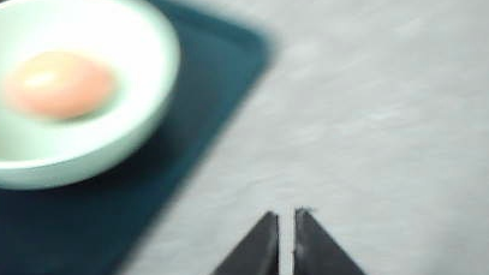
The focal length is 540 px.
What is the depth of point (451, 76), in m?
0.404
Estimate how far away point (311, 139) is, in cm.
35.9
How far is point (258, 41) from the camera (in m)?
0.404
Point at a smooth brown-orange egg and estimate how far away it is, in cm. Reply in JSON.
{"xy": [60, 84], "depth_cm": 32.6}
